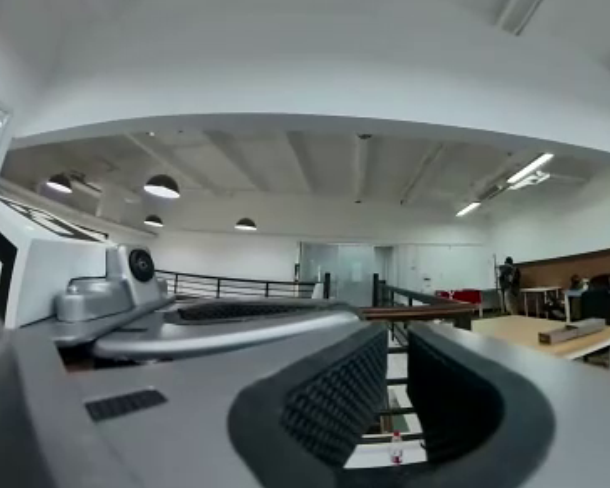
(1) Depth of the spot at (433, 34) from the viewer?
1: 3.0 m 2: 13.5 m 3: 1.4 m 4: 6.4 m
Solution: 3
(2) Between the spot at (501, 69) and the spot at (387, 200), what's closest to the camera?
1: the spot at (501, 69) 2: the spot at (387, 200)
Solution: 1
(3) quick q: the spot at (387, 124) under 3 m from the cam?
1: Yes 2: No
Solution: 1
(4) Find the distance between the spot at (277, 197) and the camera.
1: 11.1 m 2: 4.9 m 3: 7.4 m 4: 16.6 m
Solution: 3
(5) depth of the spot at (573, 232)
1: 3.0 m 2: 1.5 m 3: 0.7 m
Solution: 1
(6) Tell me the distance between the camera and the spot at (213, 123).
1: 1.8 m 2: 1.1 m
Solution: 1
